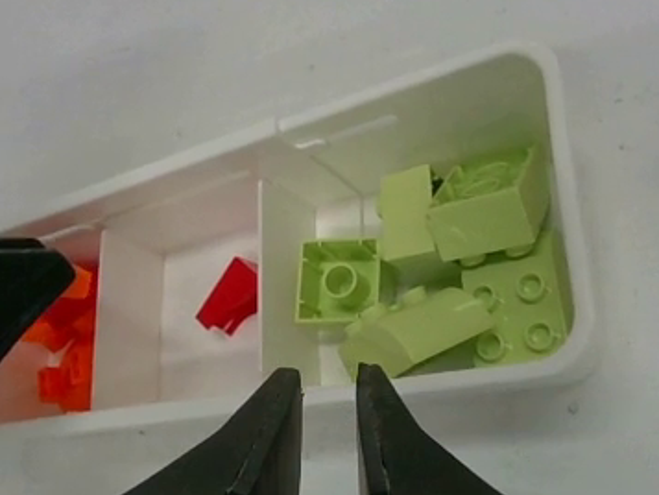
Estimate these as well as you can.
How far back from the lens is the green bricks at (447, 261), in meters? ~0.24 meters.
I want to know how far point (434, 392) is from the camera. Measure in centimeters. ~20 centimeters.
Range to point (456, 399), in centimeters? ~25 centimeters.
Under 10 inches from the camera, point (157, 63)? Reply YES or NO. NO.
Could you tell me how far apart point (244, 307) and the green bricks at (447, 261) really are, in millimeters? ~98 millimeters.
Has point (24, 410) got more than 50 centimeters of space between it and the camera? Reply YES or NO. NO.
